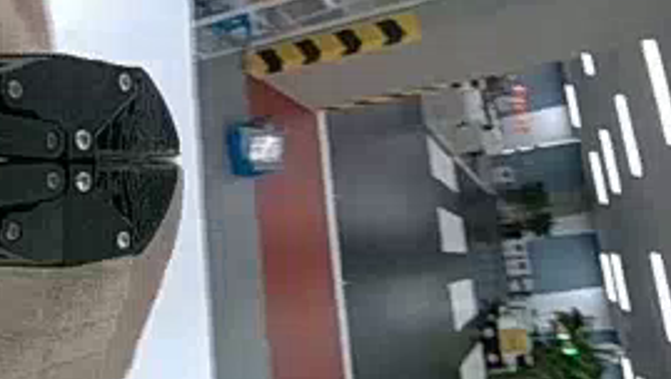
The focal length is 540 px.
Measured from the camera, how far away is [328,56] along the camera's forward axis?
2.397 meters

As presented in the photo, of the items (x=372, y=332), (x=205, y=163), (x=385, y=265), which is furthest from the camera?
(x=385, y=265)

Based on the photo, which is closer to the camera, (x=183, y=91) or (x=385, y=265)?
(x=183, y=91)

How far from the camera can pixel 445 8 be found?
7.113ft

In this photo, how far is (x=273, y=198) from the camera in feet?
8.537

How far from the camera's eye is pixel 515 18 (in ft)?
7.212

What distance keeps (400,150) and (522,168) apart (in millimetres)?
7478

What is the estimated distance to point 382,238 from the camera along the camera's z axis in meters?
4.267

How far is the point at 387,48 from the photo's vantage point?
94.72 inches

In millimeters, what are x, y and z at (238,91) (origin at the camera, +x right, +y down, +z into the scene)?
(-422, -432, 2361)

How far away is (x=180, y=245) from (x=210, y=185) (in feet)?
5.193

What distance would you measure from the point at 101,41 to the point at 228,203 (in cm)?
171.8

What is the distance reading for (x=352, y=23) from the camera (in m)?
2.277

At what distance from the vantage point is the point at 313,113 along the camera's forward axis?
3.244 metres

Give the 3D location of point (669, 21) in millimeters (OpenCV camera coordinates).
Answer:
(1523, -767, 2344)

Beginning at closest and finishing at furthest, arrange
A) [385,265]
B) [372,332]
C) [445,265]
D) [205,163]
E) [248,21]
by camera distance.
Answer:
[248,21]
[205,163]
[372,332]
[385,265]
[445,265]

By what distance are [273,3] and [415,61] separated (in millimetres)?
1102

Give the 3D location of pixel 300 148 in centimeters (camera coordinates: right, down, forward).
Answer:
(-19.1, -23.2, 301.5)

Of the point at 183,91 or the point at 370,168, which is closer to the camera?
the point at 183,91

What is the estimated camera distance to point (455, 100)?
7.325 metres

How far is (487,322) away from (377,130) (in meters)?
5.668

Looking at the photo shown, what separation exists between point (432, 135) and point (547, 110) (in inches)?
211.90
